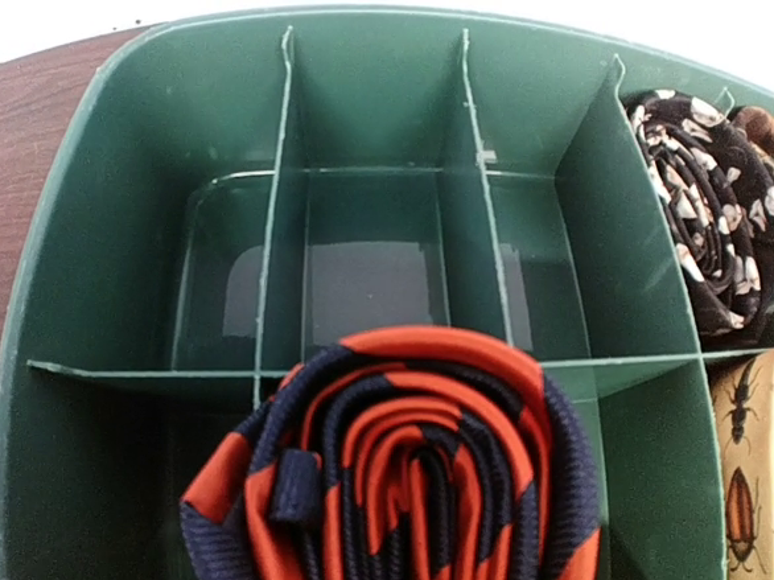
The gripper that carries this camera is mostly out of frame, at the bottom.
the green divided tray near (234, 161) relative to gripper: left: 80 mm, up: 79 mm, forward: 133 mm
